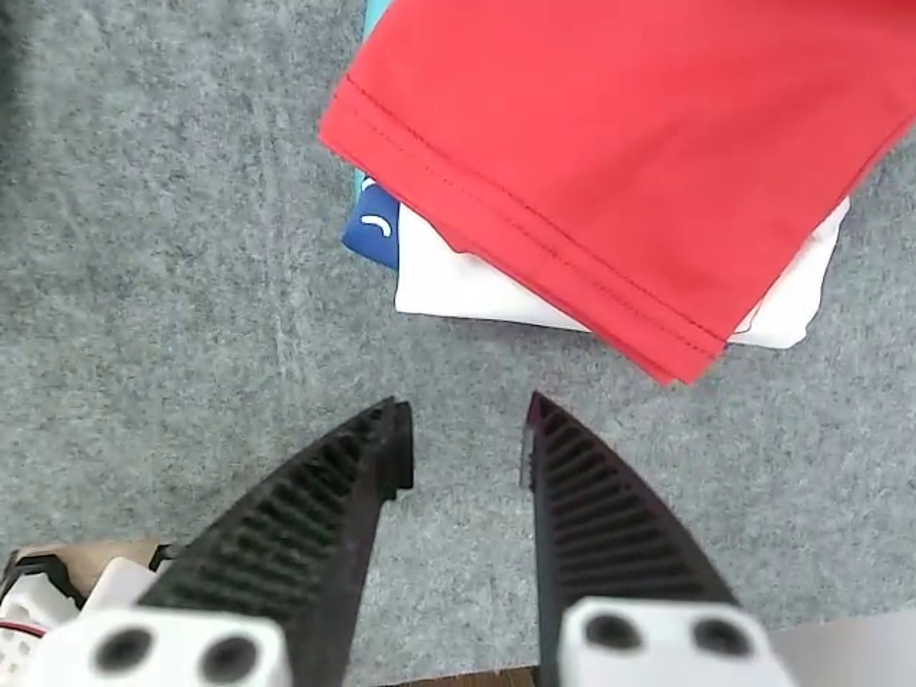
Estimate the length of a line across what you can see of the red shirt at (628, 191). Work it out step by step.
Physical span ≈ 15.3 cm
Endpoints: (364, 191), (849, 191)
Span in the image = 849 - 364 = 485 px
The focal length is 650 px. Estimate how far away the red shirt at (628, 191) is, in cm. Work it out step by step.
Depth = focal length × physical span / span in the image = 650 × 15.3 / 485 = 20.5 cm
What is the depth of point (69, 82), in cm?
22.9
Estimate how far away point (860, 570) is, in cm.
33.9
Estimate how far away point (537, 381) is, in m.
0.285
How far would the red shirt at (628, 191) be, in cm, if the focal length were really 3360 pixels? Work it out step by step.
Depth = focal length × physical span / span in the image = 3360 × 15.3 / 485 = 106.0 cm
